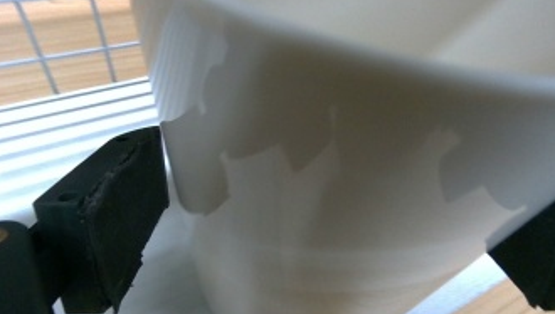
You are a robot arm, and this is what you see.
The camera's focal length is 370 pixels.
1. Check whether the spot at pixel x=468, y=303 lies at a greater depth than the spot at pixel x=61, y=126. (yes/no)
No
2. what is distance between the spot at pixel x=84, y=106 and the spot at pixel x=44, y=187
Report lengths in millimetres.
I'd say 50 millimetres.
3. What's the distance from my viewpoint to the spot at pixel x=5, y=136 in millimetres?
The depth is 163 millimetres.
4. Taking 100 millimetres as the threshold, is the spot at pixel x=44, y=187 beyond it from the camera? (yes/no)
Yes
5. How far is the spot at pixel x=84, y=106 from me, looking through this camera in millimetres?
About 181 millimetres.
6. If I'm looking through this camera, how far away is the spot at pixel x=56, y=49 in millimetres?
Around 219 millimetres.
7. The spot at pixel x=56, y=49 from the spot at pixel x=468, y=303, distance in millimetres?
About 252 millimetres.
